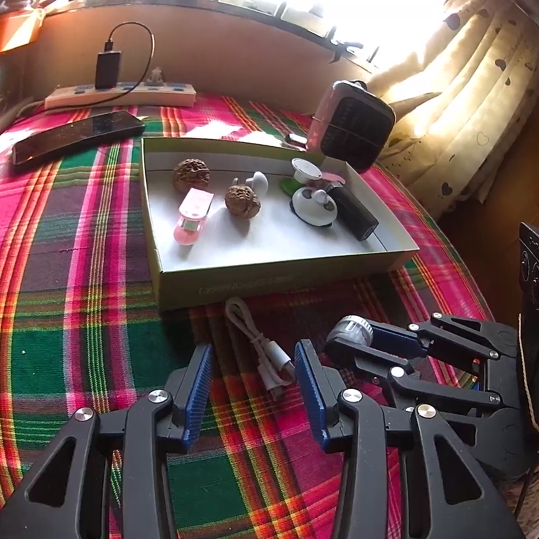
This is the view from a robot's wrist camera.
For my lab report, what is the width of the pink clip at [194, 208]? No need to be exact.
16 mm
depth of the pink clip at [194, 208]
A) 599 mm
B) 156 mm
C) 79 mm
D) 305 mm
B
